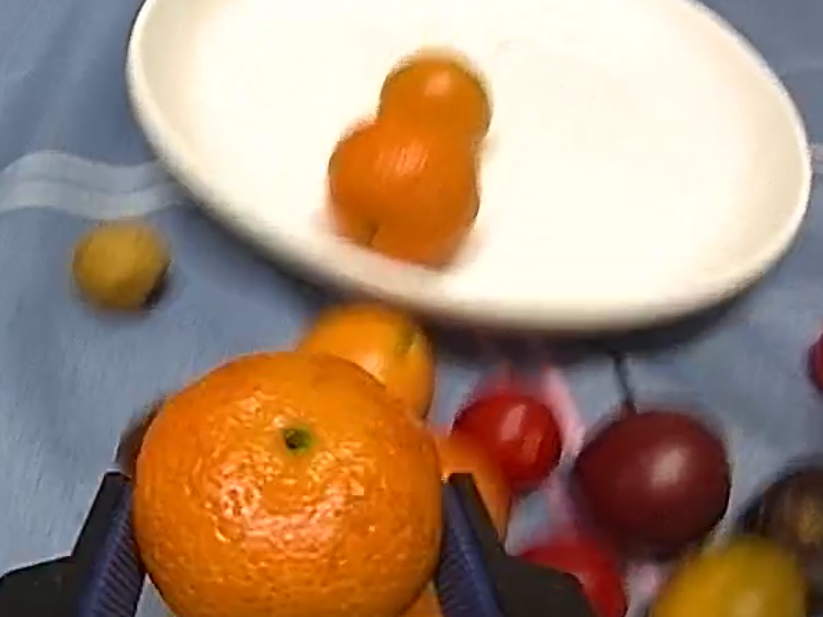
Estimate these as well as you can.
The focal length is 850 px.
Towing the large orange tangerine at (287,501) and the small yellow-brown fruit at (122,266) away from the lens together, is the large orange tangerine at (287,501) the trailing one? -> yes
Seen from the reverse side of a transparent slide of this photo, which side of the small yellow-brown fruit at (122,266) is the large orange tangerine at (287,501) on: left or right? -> left
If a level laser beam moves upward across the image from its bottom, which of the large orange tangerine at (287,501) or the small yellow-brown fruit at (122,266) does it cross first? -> the large orange tangerine
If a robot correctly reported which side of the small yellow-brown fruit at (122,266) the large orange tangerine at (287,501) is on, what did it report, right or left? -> right
